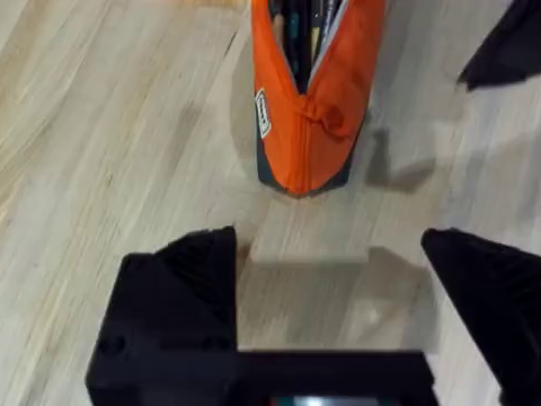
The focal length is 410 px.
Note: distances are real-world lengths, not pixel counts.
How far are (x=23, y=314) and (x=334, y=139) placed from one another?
0.305m

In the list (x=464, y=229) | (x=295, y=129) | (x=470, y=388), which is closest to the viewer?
(x=295, y=129)

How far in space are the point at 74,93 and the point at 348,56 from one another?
26.6cm

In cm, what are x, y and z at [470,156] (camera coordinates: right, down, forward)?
(17.0, -4.0, 36.7)

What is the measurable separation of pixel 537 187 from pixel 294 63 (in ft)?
0.738

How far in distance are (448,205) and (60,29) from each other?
41.2 cm

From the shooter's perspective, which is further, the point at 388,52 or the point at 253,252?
the point at 388,52

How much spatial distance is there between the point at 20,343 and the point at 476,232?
1.306ft

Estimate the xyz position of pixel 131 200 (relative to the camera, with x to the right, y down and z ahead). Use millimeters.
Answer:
(-128, -3, 367)

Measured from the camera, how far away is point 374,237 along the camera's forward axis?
1.158 ft

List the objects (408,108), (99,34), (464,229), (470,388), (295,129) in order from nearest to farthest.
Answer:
1. (295,129)
2. (470,388)
3. (464,229)
4. (408,108)
5. (99,34)

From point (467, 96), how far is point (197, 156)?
0.805 feet

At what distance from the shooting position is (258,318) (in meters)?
0.340

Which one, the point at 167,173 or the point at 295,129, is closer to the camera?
the point at 295,129

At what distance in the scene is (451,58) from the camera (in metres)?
0.388

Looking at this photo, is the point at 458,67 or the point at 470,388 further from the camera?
the point at 458,67

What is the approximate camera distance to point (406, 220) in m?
0.355

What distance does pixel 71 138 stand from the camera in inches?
15.09

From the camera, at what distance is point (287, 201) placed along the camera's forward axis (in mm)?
362

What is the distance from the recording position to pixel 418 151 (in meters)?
0.369

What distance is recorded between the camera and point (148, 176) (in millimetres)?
372

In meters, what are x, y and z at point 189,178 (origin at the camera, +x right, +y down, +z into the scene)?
(-0.074, -0.022, 0.370)

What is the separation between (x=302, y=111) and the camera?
0.921 ft
